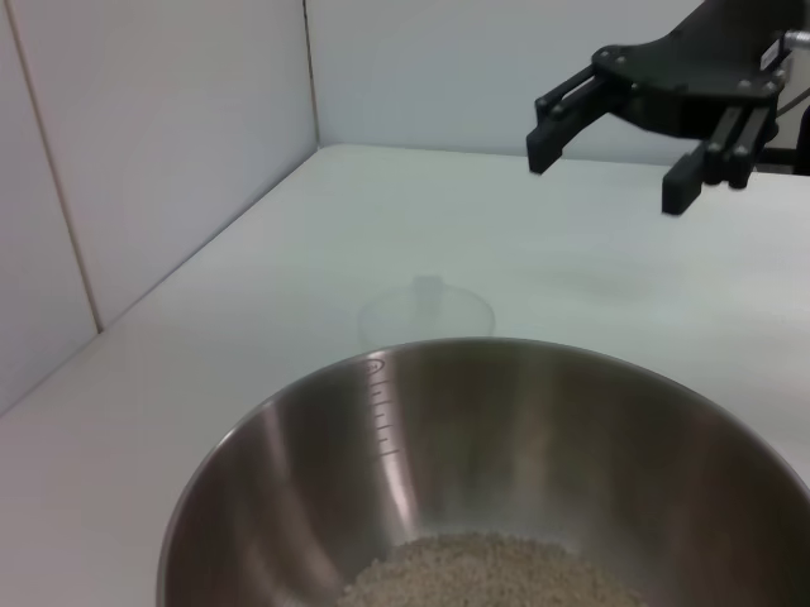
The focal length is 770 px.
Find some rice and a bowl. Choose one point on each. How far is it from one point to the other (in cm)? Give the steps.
Rice: pixel (495, 576), depth ≈ 34.8 cm
Bowl: pixel (418, 467), depth ≈ 36.5 cm
Difference in the image plane ≈ 5.6 cm
Depth difference = 36.5 − 34.8 = 1.7 cm
Total distance = √(difference in the image plane² + depth difference²) = √(5.6² + 1.7²) = 5.9 cm
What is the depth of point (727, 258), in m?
0.588
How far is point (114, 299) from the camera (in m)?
0.556
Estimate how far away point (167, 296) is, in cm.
58.5
